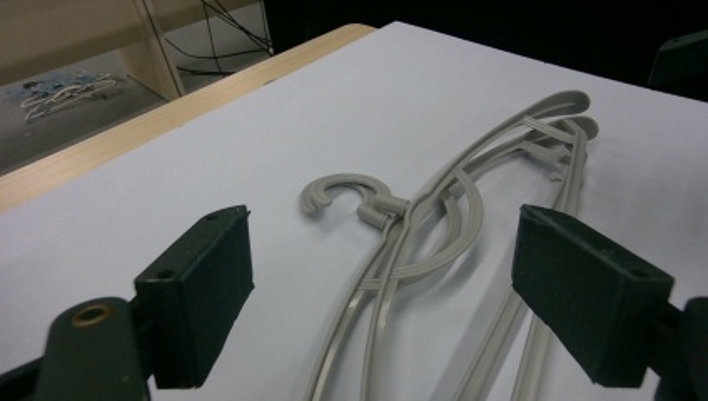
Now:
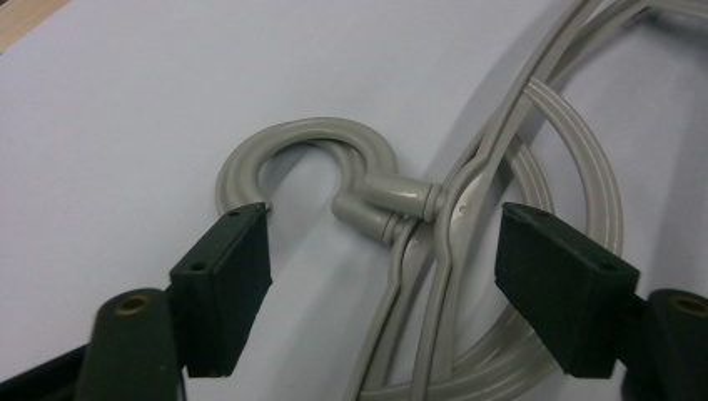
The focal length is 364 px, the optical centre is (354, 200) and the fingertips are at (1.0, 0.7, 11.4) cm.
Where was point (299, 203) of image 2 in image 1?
[339, 211]
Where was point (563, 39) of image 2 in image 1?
[475, 152]
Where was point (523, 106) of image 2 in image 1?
[451, 177]
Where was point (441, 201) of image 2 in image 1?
[407, 206]
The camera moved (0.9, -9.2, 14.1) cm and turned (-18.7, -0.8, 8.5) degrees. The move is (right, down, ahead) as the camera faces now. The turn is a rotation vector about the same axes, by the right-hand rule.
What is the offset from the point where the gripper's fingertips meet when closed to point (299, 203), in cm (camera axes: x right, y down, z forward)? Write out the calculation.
Same point in image 1: (339, 211)
Lens distortion: small
With the camera's turn undone = (339, 211) rotated by (18.7, 0.8, -8.5) degrees = (336, 91)
Parallax in y = 91 − 203 = -112 px
Pixels from centre = 91 − 200 = -109 px
Depth = (focal length × move down − pixels from centre × move ahead) ÷ parallax = (364 × (-9.2) − (-109) × 14.1) ÷ (-112) = (-3348.8 − (-1536.9)) ÷ (-112) = -1811.9 ÷ (-112) = 16.2 cm
Right of the camera = (x − centre x) × depth ÷ focal length = (299 − 354) × 16.2 ÷ 364 = -2.4 cm
Down from the camera = (y − centre y) × depth ÷ focal length = (203 − 200) × 16.2 ÷ 364 = 0.1 cm
Offset = (right, down, depth) − fingertips = (-2.4, 0.1, 16.2) − (1.0, 0.7, 11.4) = (-3.4, -0.6, 4.8) cm
Between the fingers? no
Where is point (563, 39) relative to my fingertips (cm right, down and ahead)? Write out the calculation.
Same point in image 1: (475, 152)
Lens distortion: small
With the camera's turn undone = (475, 152) rotated by (18.7, 0.8, -8.5) degrees = (476, 0)
Parallax in x = 476 − 563 = -87 px
Pixels from centre = 476 − 354 = 122 px
Depth = (focal length × move right − pixels from centre × move ahead) ÷ parallax = (364 × 0.9 − 122 × 14.1) ÷ (-87) = (327.6 − 1720.2) ÷ (-87) = -1392.6 ÷ (-87) = 16.0 cm
Right of the camera ≈ 9.3 cm
Down from the camera ≈ -7.2 cm
Offset = (right, down, depth) − fingertips = (9.3, -7.2, 16.0) − (1.0, 0.7, 11.4) = (8.3, -7.9, 4.6) cm
Between the fingers? no
